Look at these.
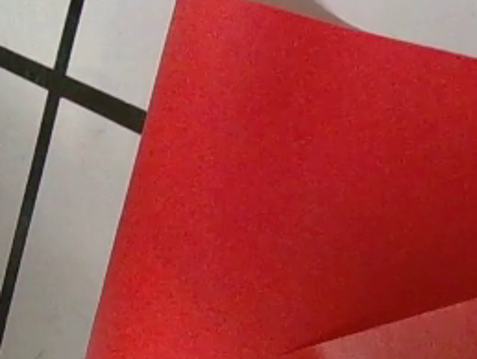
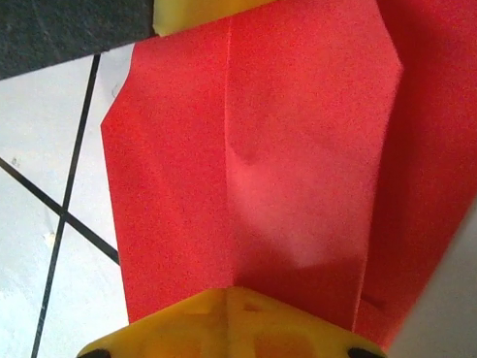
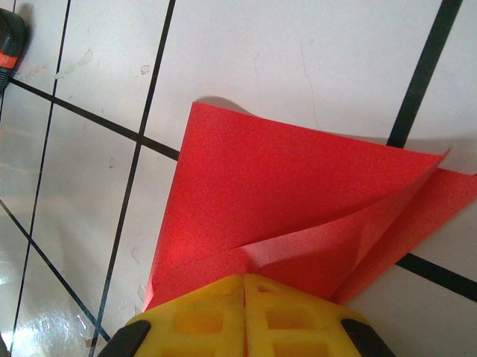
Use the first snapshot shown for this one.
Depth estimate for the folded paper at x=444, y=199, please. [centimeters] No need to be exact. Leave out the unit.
8
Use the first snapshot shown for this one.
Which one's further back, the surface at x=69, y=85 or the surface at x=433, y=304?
surface at x=69, y=85
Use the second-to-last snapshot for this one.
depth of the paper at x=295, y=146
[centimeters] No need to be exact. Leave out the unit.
8
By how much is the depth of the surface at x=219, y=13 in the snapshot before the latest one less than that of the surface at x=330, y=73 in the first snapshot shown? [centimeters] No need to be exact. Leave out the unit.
3
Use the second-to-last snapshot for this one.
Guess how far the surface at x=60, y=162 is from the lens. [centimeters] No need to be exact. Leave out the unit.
14
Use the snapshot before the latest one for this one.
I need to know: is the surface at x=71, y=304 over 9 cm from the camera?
Yes.
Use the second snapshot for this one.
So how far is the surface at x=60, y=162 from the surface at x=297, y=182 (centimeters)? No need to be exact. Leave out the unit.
10
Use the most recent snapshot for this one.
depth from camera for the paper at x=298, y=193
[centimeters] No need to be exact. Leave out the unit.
8
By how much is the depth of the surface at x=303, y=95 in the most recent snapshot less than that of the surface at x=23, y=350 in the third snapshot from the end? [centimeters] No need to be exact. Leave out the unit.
5
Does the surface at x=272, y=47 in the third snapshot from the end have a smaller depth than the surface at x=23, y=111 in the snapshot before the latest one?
Yes.
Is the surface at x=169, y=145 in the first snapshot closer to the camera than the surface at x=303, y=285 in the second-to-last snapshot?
No.
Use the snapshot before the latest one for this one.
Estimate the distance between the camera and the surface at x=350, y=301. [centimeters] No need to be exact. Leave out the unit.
7
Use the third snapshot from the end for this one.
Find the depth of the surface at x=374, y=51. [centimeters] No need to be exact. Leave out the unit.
9
